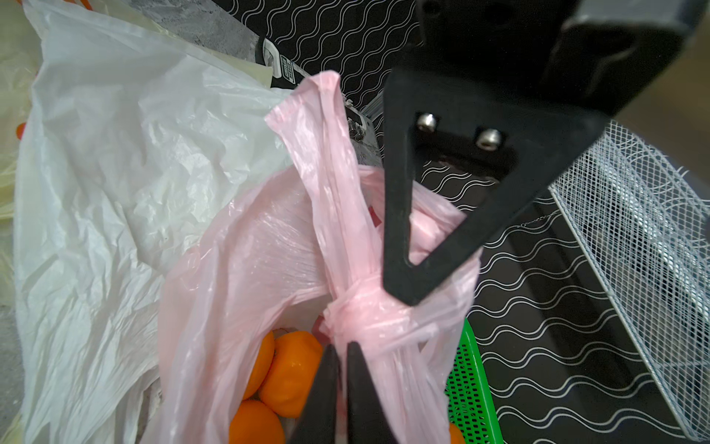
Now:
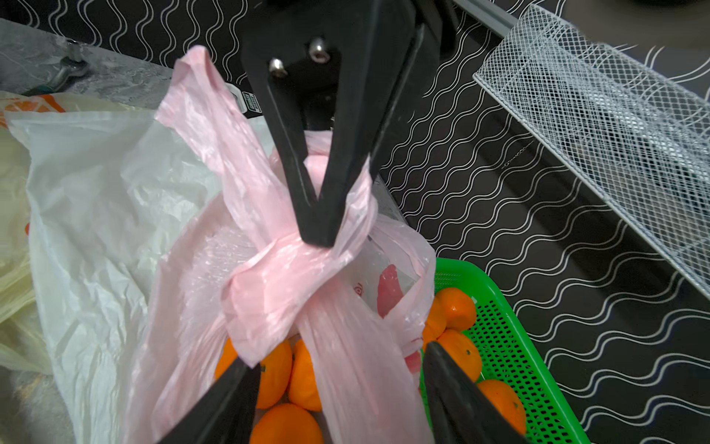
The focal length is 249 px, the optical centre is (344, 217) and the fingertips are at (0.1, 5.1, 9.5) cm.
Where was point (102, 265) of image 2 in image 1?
[97, 200]
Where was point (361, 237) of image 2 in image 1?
[457, 319]
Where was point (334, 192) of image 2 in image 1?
[443, 267]
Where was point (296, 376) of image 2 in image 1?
[275, 375]
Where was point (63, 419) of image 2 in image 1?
[12, 359]
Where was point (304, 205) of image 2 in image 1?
[401, 261]
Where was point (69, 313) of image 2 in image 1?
[49, 245]
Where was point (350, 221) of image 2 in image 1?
[449, 298]
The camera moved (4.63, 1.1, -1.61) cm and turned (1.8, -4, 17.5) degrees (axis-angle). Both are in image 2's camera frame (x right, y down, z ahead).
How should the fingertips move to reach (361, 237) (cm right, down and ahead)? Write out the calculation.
Same point in image 1: (457, 319)
Lens distortion: small
Without the rotation = (457, 319) rotated by (-1.8, 4, -17.5) degrees = (508, 289)
Shift in x = 508 − 361 = 147 px
Pixels from centre = 508 − 344 = 164 px
Depth = (focal length × move right − pixels from centre × move ahead) ÷ shift = (249 × 4.63 − 164 × (-1.61)) ÷ 147 = (1152.87 − (-264.04)) ÷ 147 = 1416.91 ÷ 147 = 9.6 cm
Right of the camera = (x − centre x) × depth ÷ focal length = (361 − 344) × 9.6 ÷ 249 = 0.7 cm
Down from the camera = (y − centre y) × depth ÷ focal length = (237 − 217) × 9.6 ÷ 249 = 0.8 cm
Offset = (right, down, depth) − fingertips = (0.7, 0.8, 9.6) − (0.1, 5.1, 9.5) = (0.6, -4.3, 0.1) cm
Would closing now pinch that exact spot? no
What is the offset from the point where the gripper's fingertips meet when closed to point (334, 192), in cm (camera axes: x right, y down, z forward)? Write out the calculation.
Same point in image 1: (443, 267)
Lens distortion: small
Without the rotation = (443, 267) rotated by (-1.8, 4, -17.5) degrees = (476, 241)
Shift in x = 476 − 334 = 142 px
Pixels from centre = 476 − 344 = 132 px
Depth = (focal length × move right − pixels from centre × move ahead) ÷ shift = (249 × 4.63 − 132 × (-1.61)) ÷ 142 = (1152.87 − (-212.52)) ÷ 142 = 1365.39 ÷ 142 = 9.6 cm
Right of the camera = (x − centre x) × depth ÷ focal length = (334 − 344) × 9.6 ÷ 249 = -0.4 cm
Down from the camera = (y − centre y) × depth ÷ focal length = (192 − 217) × 9.6 ÷ 249 = -1.0 cm
Offset = (right, down, depth) − fingertips = (-0.4, -1.0, 9.6) − (0.1, 5.1, 9.5) = (-0.5, -6.1, 0.1) cm
Would closing now pinch that exact spot? no
